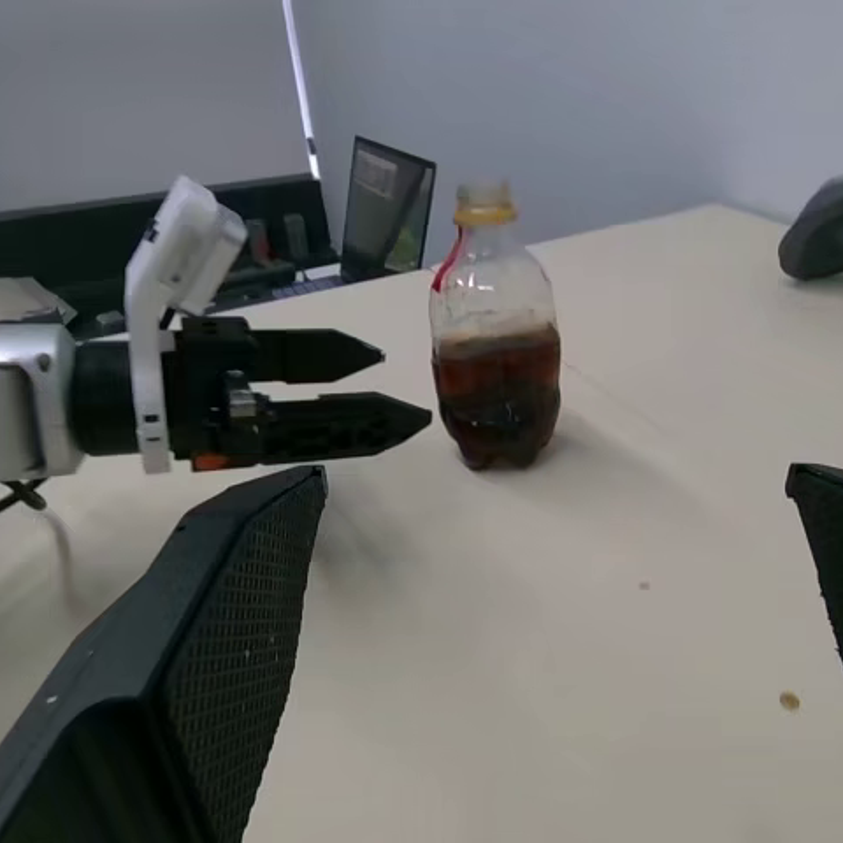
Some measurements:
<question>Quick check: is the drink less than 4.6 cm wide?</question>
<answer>no</answer>
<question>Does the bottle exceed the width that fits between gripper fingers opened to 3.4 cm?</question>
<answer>yes</answer>
